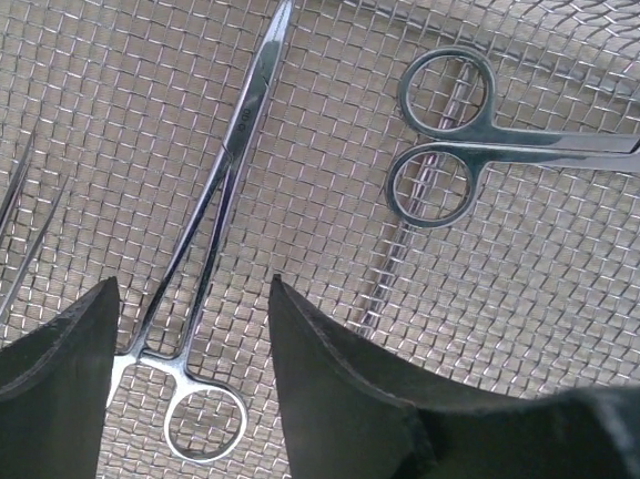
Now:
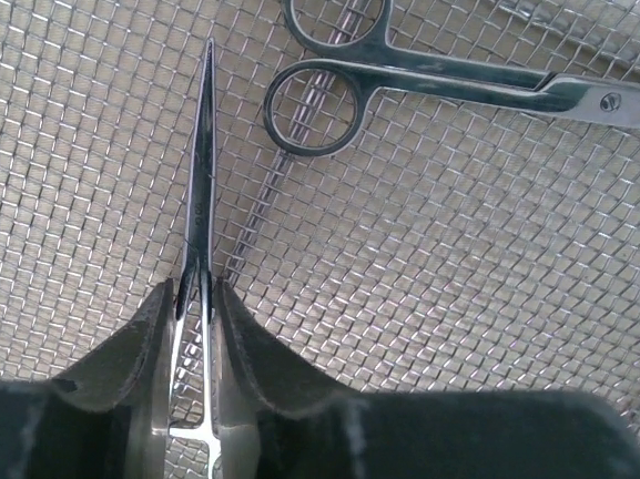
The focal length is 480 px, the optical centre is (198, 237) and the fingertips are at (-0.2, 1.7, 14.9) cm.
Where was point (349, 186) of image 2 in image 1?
[467, 251]
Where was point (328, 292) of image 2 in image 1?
[455, 352]
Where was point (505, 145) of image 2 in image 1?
[606, 202]
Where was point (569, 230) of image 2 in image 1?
out of view
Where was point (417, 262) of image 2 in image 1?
[537, 316]
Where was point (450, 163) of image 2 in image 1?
[558, 222]
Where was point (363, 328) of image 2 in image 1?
[491, 384]
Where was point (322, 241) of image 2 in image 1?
[445, 304]
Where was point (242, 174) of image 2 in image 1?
[368, 249]
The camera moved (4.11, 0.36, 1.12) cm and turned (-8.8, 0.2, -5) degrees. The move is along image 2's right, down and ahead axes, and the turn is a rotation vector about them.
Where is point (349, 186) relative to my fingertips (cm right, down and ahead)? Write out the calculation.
In image 1: (467, 251)
Lens distortion: small
Without the rotation = (467, 251) rotated by (8.8, -0.2, 5) degrees = (467, 201)
Disparity in x = 467 - 349 = 118 px
Pixels from centre = 467 - 198 = 269 px
Depth = (focal length * move right - pixels from centre * move ahead) / disparity = (480 * 4.11 - 269 * 1.12) / 118 = (1972.8 - 301.28) / 118 = 1671.52 / 118 = 14.2 cm
Right of the camera = (x - centre x) * depth / focal length = (349 - 198) * 14.2 / 480 = 4.5 cm
Down from the camera = (y - centre y) * depth / focal length = (186 - 237) * 14.2 / 480 = -1.5 cm
Offset = (right, down, depth) - fingertips = (4.5, -1.5, 14.2) - (-0.2, 1.7, 14.9) = (4.7, -3.2, -0.7) cm
Is that point where the fingertips would close? no
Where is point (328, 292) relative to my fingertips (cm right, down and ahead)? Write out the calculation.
In image 1: (455, 352)
Lens distortion: small
Without the rotation = (455, 352) rotated by (8.8, -0.2, 5) degrees = (438, 297)
Disparity in x = 438 - 328 = 110 px
Pixels from centre = 438 - 198 = 240 px
Depth = (focal length * move right - pixels from centre * move ahead) / disparity = (480 * 4.11 - 240 * 1.12) / 110 = (1972.8 - 268.8) / 110 = 1704 / 110 = 15.5 cm
Right of the camera = (x - centre x) * depth / focal length = (328 - 198) * 15.5 / 480 = 4.2 cm
Down from the camera = (y - centre y) * depth / focal length = (292 - 237) * 15.5 / 480 = 1.8 cm
Offset = (right, down, depth) - fingertips = (4.2, 1.8, 15.5) - (-0.2, 1.7, 14.9) = (4.4, 0.1, 0.6) cm
Is that point where the fingertips would close? maybe
